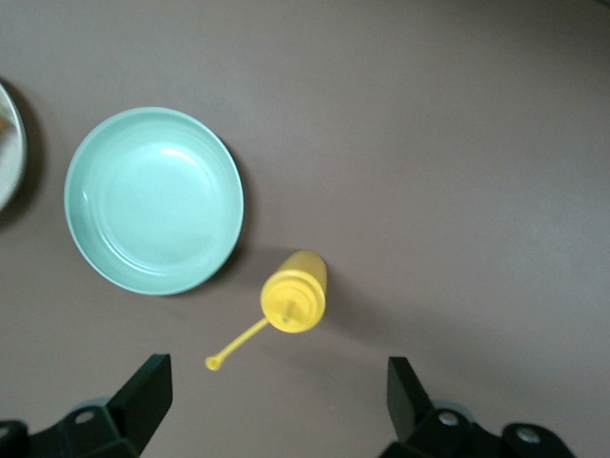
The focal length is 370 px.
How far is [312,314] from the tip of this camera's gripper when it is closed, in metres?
0.10

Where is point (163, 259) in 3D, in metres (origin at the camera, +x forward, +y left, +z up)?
(0.415, 0.162, -0.032)

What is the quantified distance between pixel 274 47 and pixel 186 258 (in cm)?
25.0

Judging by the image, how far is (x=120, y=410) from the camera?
11.3 centimetres

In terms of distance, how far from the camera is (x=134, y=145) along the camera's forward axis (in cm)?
40.9

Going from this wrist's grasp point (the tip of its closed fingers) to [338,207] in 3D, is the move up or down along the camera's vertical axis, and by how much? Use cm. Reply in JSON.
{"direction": "up", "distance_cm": 8.5}

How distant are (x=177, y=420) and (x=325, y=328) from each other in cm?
21.1

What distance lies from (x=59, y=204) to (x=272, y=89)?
11.12 inches

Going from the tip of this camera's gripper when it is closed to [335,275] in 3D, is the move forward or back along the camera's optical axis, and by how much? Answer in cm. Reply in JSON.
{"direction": "forward", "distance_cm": 24.3}

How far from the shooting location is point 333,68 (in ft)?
1.29

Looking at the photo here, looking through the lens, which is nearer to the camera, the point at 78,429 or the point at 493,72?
the point at 78,429

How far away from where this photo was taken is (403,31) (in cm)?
38.6

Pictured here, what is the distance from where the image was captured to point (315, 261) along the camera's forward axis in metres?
0.36

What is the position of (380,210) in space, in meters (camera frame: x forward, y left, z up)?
(0.399, -0.079, 0.022)

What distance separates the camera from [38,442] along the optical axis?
0.10m

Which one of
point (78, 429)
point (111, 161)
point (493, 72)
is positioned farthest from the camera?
point (111, 161)

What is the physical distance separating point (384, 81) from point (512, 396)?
0.37 m

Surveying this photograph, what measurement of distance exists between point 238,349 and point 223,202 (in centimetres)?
16.9

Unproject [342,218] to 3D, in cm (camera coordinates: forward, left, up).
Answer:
(40.3, -3.8, 1.4)

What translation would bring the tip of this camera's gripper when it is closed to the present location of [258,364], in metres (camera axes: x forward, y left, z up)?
(0.258, 0.045, -0.094)

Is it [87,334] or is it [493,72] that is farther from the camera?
[87,334]

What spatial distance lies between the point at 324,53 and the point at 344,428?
1.368 ft

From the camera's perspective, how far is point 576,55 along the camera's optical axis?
0.37m

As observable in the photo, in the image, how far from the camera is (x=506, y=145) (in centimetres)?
38.4

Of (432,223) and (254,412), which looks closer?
(432,223)

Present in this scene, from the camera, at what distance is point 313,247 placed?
0.41 m

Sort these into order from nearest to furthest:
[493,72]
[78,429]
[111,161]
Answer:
[78,429], [493,72], [111,161]
